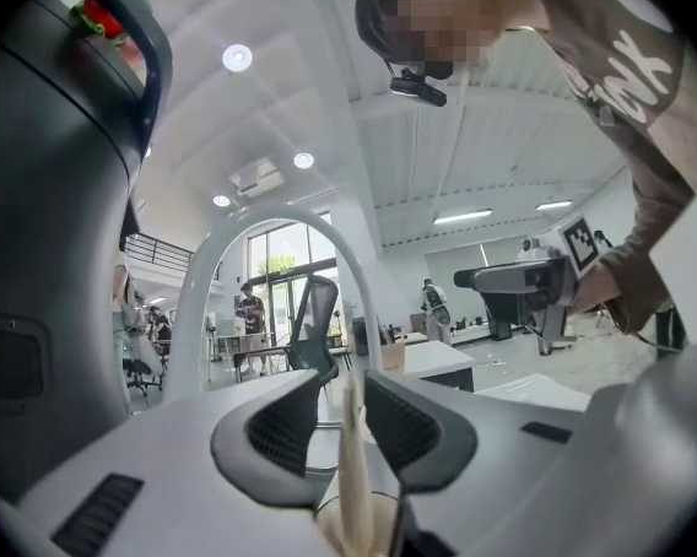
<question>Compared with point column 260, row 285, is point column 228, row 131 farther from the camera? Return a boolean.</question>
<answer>False</answer>
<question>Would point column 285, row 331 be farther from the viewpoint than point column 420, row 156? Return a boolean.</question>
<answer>True</answer>
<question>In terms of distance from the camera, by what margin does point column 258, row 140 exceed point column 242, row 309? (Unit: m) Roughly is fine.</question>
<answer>0.8 m</answer>
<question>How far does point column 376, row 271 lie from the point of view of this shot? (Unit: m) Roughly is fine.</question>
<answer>4.8 m</answer>
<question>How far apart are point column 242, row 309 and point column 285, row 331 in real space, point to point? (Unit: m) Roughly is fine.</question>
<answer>2.3 m</answer>
